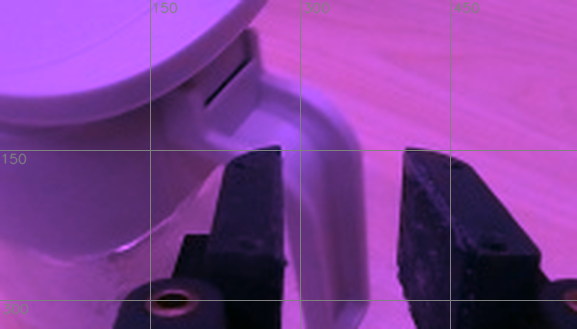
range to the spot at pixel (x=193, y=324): 2.6 inches.
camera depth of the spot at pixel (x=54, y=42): 4.5 inches.
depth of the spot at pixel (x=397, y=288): 8.0 inches.
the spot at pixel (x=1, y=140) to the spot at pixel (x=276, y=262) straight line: 2.6 inches.
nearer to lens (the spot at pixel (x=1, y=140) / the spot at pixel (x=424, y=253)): The spot at pixel (x=424, y=253).
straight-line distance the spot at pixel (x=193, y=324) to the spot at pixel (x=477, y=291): 1.3 inches.
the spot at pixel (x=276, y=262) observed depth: 2.9 inches.
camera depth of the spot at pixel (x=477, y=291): 2.9 inches.
